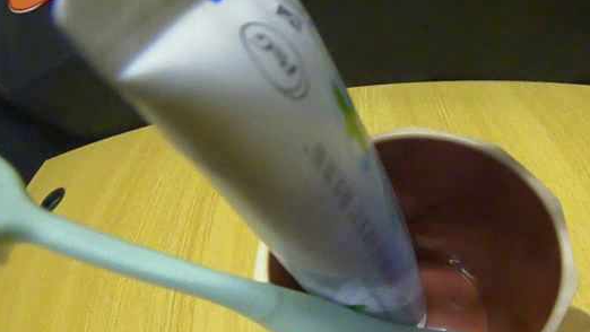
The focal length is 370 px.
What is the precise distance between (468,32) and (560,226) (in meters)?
0.430

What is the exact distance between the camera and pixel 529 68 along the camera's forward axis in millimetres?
422

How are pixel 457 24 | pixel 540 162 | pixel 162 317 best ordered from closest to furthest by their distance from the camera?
pixel 162 317 → pixel 540 162 → pixel 457 24

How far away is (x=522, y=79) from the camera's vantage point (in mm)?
441

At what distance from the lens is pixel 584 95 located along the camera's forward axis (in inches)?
16.08

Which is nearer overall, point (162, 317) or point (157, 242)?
point (162, 317)

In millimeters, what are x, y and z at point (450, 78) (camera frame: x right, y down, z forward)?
(202, -148, 463)

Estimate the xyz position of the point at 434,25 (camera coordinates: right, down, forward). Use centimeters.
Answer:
(15.4, -21.3, 41.1)

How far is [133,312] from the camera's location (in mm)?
273

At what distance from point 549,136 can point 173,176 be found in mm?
438

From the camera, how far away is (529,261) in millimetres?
81

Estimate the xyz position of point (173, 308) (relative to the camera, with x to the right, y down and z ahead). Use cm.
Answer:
(-10.7, 12.0, 26.6)

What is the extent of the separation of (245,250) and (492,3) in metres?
0.424

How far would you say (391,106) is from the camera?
438 millimetres

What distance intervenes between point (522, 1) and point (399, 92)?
0.218m

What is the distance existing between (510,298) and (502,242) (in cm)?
2.1

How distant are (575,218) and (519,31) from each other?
0.305 metres

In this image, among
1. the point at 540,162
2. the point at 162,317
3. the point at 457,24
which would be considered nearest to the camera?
the point at 162,317

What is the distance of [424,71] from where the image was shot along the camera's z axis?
0.461m

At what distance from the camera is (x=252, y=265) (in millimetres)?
285

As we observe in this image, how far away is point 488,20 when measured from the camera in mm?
390

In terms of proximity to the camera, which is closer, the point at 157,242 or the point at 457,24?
the point at 157,242
